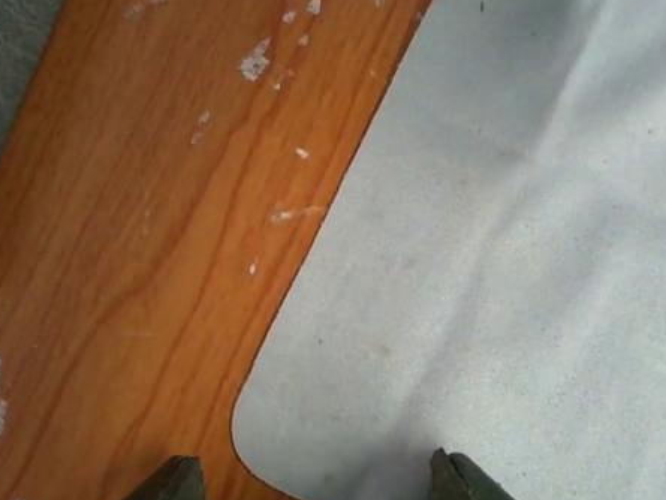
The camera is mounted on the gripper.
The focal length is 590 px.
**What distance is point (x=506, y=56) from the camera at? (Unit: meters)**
Along the camera's viewing axis, point (x=506, y=56) is 0.115 m out.

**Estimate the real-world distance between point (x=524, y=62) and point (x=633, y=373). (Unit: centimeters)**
Taking depth into account, point (x=524, y=62) and point (x=633, y=373) are 6.1 cm apart.

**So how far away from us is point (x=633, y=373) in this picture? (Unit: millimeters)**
Seen from the camera, point (x=633, y=373) lies at a depth of 102 mm.

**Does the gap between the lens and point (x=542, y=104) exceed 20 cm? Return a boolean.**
False

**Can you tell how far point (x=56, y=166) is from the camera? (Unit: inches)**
Along the camera's viewing axis, point (x=56, y=166) is 4.4 in out.

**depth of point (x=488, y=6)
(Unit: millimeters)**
Measured from the camera, point (x=488, y=6) is 118 mm away.

